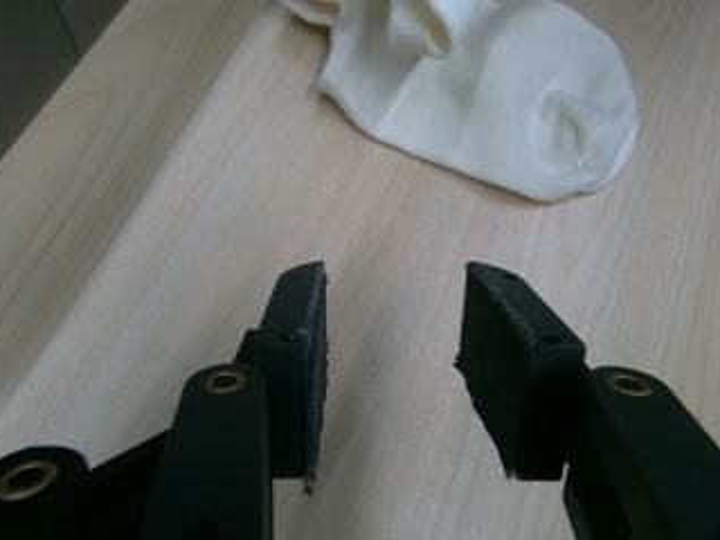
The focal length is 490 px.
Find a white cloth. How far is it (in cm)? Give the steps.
Location: (484, 84)
Edges: (336, 101), (635, 101)
Apparent size = 635 - 336 = 299 px
True size ~ 11.4 cm
Depth = focal length * true size / apparent size = 490 * 11.4 / 299 = 18.7 cm
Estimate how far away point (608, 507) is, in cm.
6.4
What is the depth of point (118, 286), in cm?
14.6
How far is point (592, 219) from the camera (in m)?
0.177
